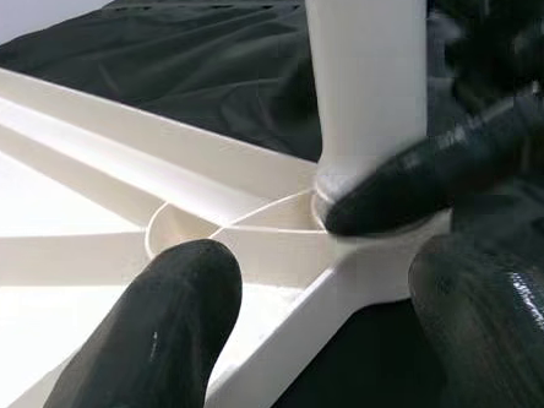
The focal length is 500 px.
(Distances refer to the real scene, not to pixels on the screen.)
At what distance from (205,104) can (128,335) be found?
1.227ft

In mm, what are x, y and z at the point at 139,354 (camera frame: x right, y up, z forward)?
(-17, -19, 61)

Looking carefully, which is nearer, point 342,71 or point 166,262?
point 166,262

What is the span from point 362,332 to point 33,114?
1.168 feet

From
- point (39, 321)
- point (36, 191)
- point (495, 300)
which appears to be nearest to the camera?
point (495, 300)

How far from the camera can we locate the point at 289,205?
21.5cm

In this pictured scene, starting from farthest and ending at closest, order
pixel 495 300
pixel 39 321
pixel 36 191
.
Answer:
pixel 36 191 → pixel 39 321 → pixel 495 300

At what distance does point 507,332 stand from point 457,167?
9.2cm

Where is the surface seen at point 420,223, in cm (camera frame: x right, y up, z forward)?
(4.9, -0.6, 16.1)

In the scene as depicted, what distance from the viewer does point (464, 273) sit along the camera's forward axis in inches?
2.92

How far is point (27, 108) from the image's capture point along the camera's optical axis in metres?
0.44

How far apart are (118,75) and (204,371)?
499 millimetres

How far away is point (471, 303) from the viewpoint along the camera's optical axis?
2.76 inches

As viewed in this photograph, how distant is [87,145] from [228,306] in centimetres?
29.4

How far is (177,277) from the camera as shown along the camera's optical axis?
0.08m

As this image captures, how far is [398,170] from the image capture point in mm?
151

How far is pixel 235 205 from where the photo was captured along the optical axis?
26.0 cm

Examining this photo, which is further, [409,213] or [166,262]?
[409,213]

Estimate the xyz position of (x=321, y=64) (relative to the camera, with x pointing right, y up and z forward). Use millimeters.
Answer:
(15, 42, 152)

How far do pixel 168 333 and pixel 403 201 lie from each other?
4.09 inches

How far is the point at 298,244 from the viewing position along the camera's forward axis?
189 mm

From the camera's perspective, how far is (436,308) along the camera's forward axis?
81 mm

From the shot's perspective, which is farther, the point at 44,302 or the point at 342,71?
the point at 44,302
